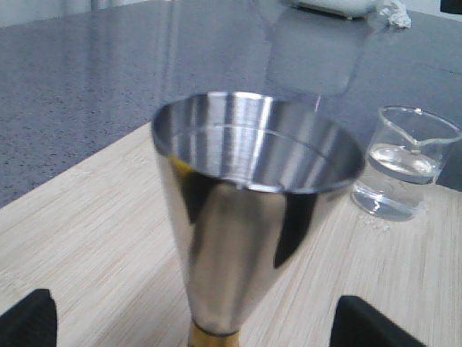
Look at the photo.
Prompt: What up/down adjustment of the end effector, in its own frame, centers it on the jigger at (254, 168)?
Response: 1.6 in up

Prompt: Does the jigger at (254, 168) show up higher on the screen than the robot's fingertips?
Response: yes

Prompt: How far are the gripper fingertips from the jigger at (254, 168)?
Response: 1.7 in

